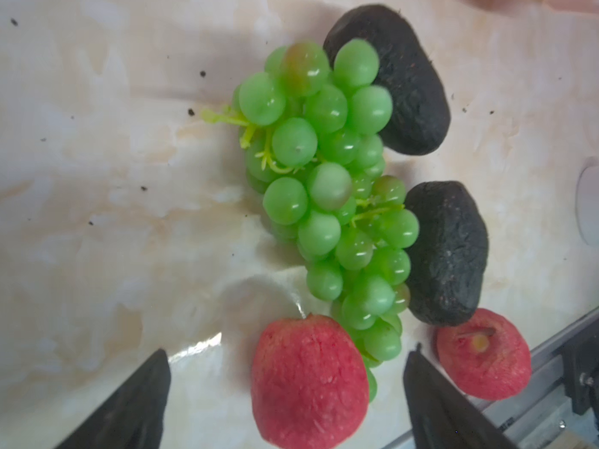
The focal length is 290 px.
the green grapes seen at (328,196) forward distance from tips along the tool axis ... 4.1 cm
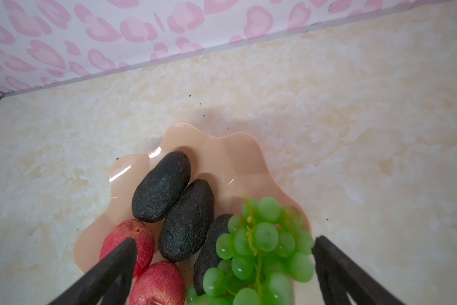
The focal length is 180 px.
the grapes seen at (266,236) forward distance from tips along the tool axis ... 2.8 cm
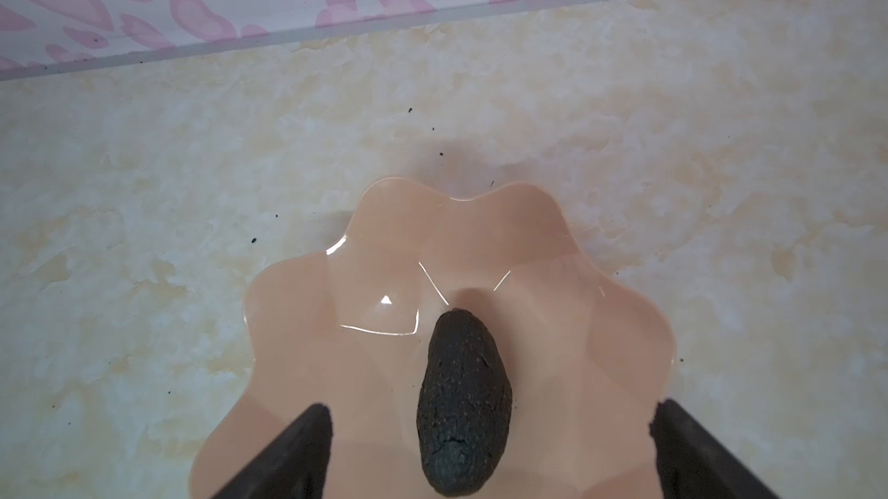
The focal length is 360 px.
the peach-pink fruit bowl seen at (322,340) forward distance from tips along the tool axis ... 11.7 cm
